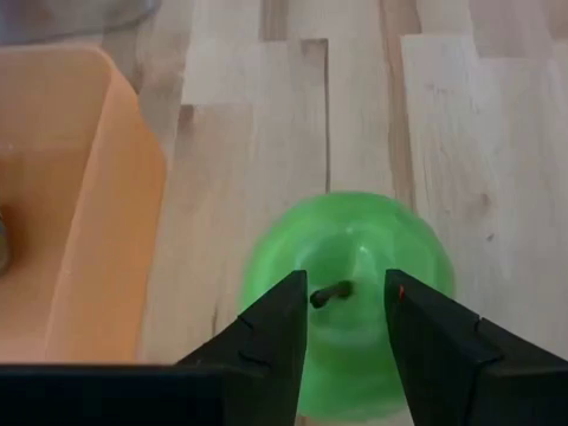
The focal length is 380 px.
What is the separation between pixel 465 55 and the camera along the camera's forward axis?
0.22m

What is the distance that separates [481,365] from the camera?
0.186ft

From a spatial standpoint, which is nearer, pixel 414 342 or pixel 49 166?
pixel 414 342

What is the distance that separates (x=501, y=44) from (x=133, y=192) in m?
0.22

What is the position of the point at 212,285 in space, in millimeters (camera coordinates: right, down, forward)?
(-35, 36, 191)

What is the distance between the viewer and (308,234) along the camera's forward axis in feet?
0.40

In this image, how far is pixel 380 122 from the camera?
8.25 inches

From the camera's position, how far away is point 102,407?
0.121 ft

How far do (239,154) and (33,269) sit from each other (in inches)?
4.82

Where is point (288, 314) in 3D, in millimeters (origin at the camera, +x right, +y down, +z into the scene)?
(1, 20, 76)

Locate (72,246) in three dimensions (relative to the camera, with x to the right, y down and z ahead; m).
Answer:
(-0.070, 0.011, 0.133)

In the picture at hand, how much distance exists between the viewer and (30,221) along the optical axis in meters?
0.22

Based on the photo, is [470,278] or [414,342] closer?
[414,342]

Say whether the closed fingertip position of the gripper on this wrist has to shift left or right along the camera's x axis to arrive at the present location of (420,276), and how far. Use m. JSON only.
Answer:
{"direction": "right", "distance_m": 0.023}

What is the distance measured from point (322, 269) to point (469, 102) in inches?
5.91

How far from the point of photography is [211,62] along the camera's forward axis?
0.24 meters

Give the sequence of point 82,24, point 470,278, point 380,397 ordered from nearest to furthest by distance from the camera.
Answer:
1. point 380,397
2. point 470,278
3. point 82,24

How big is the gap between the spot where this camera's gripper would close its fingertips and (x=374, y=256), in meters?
0.01

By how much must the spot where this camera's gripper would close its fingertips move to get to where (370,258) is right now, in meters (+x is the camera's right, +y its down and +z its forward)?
(0.008, -0.006, 0.008)

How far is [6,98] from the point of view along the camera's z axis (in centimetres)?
19.7

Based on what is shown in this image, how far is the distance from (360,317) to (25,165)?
0.21 m

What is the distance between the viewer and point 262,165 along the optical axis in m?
0.21

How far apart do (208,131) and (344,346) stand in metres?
0.15

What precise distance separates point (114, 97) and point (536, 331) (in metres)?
0.21

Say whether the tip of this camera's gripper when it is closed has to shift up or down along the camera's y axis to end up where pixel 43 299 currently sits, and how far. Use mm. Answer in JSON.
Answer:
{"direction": "down", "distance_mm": 24}

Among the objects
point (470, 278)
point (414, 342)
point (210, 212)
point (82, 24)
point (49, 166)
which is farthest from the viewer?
point (82, 24)
